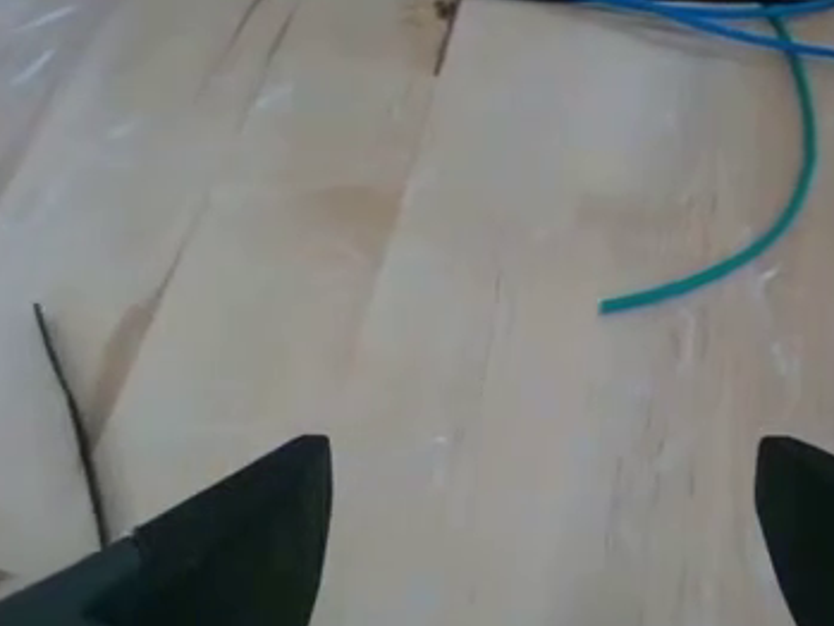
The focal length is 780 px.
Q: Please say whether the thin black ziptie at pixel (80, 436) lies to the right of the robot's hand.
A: No.
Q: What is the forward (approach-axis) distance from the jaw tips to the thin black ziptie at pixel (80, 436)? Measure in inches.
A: 1.6
